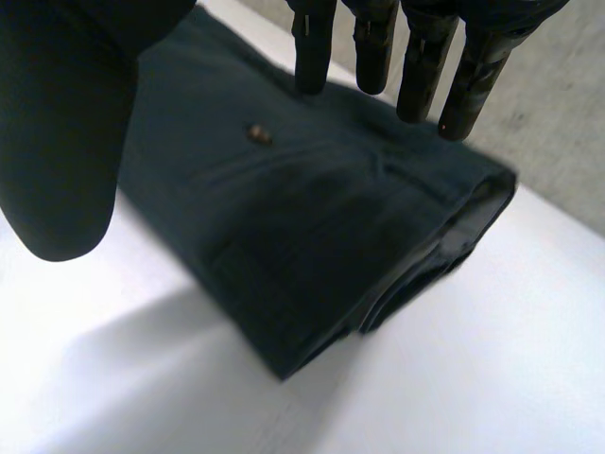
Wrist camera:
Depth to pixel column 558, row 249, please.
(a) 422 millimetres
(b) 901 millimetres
a
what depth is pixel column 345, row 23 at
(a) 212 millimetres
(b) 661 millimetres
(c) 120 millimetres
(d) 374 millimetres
b
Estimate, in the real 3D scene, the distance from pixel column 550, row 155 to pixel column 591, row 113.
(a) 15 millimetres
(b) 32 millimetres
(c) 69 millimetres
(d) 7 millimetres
c
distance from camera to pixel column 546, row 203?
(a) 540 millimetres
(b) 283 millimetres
a
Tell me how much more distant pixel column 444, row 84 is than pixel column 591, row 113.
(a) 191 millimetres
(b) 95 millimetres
b
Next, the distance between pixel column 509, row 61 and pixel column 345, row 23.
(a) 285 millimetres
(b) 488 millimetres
a
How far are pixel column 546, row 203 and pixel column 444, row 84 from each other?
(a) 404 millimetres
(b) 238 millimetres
b
